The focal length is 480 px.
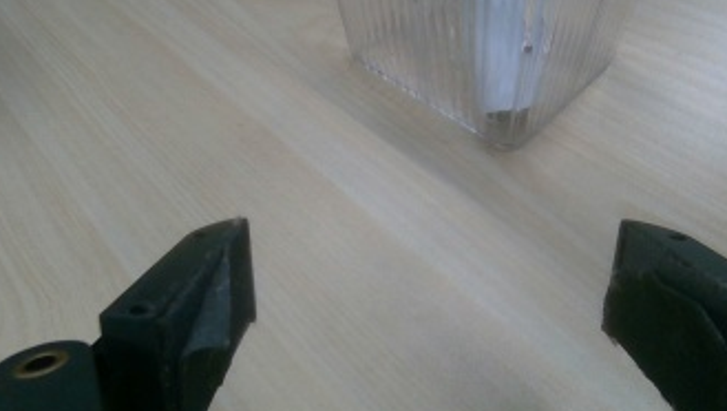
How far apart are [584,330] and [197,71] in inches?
8.40

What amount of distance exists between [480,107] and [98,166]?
169mm

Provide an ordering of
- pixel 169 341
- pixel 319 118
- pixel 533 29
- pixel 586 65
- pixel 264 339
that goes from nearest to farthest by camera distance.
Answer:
pixel 169 341 < pixel 533 29 < pixel 264 339 < pixel 586 65 < pixel 319 118

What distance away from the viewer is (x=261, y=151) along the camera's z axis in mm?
212

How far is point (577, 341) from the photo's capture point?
0.485ft

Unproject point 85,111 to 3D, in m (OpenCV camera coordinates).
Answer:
(-0.137, -0.046, 0.244)

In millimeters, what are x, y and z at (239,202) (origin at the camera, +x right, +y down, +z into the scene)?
(-50, -1, 198)

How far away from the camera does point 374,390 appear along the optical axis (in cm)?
14.9

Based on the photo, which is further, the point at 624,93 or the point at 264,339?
the point at 624,93

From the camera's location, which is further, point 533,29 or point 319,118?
point 319,118

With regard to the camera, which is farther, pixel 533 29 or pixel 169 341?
pixel 533 29

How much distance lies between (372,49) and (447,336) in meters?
0.132

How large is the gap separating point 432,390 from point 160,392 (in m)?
0.099

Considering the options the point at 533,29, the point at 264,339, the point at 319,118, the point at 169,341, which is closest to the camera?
the point at 169,341

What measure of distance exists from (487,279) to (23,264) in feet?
0.595

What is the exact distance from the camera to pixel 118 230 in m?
0.199

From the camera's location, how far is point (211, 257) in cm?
8.1

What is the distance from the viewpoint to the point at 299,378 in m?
0.155

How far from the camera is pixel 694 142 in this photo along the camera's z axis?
18.3cm

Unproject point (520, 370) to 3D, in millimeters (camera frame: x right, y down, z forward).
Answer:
(49, 51, 146)

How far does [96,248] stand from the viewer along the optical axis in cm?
19.5

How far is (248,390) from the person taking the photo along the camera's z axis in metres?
0.155
